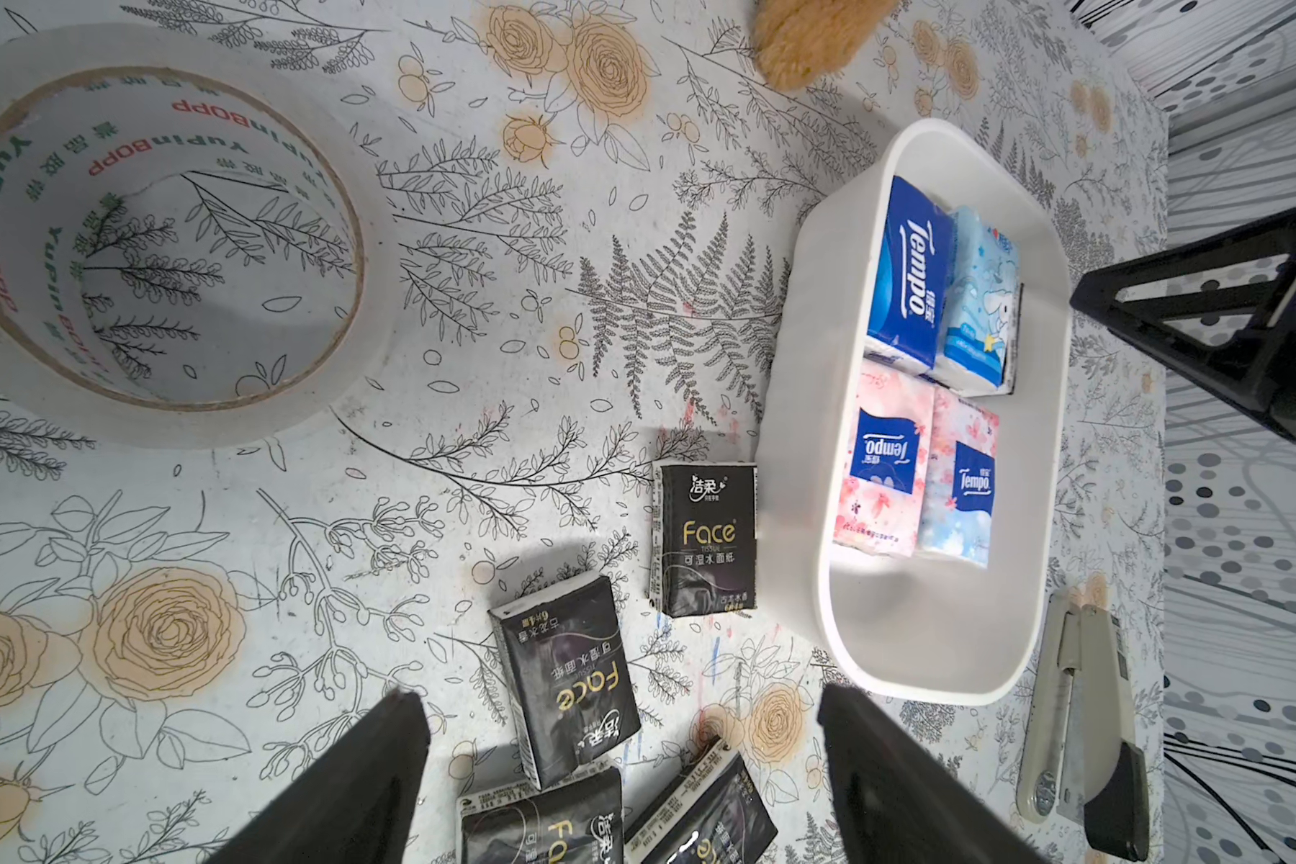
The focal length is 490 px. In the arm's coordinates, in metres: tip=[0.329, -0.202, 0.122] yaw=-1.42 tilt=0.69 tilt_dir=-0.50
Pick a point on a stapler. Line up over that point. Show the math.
Stapler: at (1080, 710)
Spot straight below the gripper: (489, 585)
Error right in the image ≈ 0.417 m
Error up in the image ≈ -0.121 m
Image right, in the arm's axes = (cos(yaw), sin(yaw)) = (cos(-1.42), sin(-1.42)) = (0.150, -0.989)
Image up, in the arm's axes = (-sin(yaw), cos(yaw)) = (0.989, 0.150)
Move = error right * image right + error up * image up = 0.417 * (0.150, -0.989) + (-0.121) * (0.989, 0.150) = (-0.057, -0.431) m
New position = tip + move = (0.329, -0.202) + (-0.057, -0.431) = (0.272, -0.633) m
Distance to move = sqrt((-0.057)^2 + (-0.431)^2) = 0.435 m
Lined up before the move (within 0.02 m)? 0.435 >= 0.02, so no
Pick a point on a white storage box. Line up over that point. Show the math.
White storage box: at (924, 622)
Spot straight below the gripper: (489, 585)
Error right in the image ≈ 0.251 m
Error up in the image ≈ -0.042 m
Image right, in the arm's axes = (cos(yaw), sin(yaw)) = (cos(-1.42), sin(-1.42)) = (0.150, -0.989)
Image up, in the arm's axes = (-sin(yaw), cos(yaw)) = (0.989, 0.150)
Move = error right * image right + error up * image up = 0.251 * (0.150, -0.989) + (-0.042) * (0.989, 0.150) = (-0.004, -0.255) m
New position = tip + move = (0.329, -0.202) + (-0.004, -0.255) = (0.325, -0.457) m
Distance to move = sqrt((-0.004)^2 + (-0.255)^2) = 0.255 m
Lined up before the move (within 0.02 m)? 0.255 >= 0.02, so no
